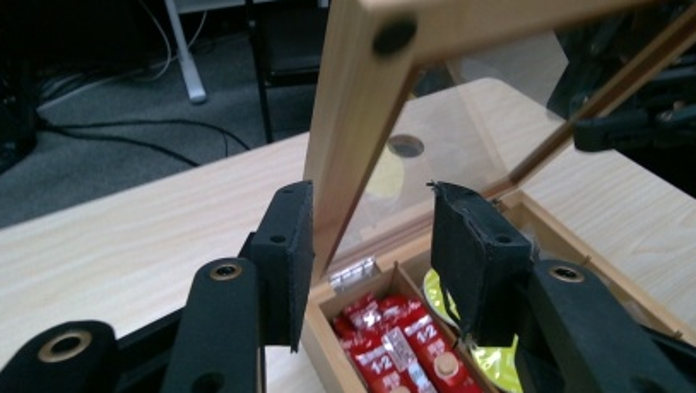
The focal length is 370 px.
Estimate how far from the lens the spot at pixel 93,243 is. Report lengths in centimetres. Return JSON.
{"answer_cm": 37.3}
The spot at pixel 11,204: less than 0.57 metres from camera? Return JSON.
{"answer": false}
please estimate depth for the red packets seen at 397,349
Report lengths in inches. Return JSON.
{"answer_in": 9.5}
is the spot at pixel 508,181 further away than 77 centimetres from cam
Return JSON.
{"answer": false}
